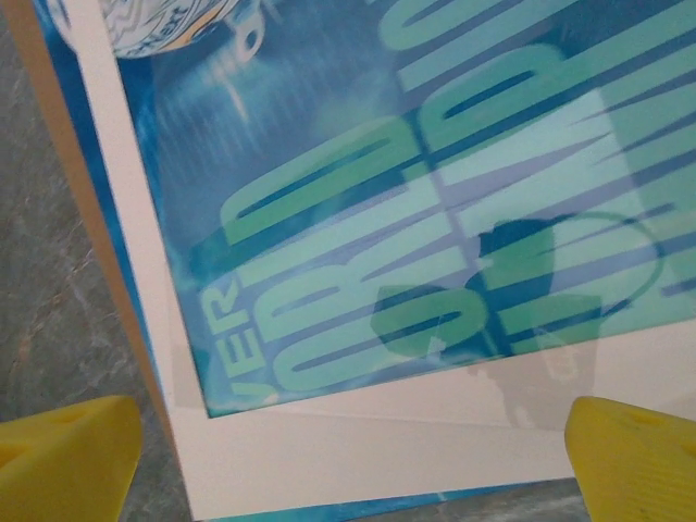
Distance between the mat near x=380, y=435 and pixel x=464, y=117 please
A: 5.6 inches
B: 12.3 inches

A

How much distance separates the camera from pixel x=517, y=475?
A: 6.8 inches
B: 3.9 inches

A

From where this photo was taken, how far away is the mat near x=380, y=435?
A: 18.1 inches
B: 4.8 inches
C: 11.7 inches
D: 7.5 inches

D

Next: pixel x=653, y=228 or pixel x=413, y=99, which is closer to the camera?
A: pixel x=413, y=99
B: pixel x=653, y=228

B

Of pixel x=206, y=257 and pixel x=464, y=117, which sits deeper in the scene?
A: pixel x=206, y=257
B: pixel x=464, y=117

A

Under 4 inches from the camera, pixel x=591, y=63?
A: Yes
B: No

B

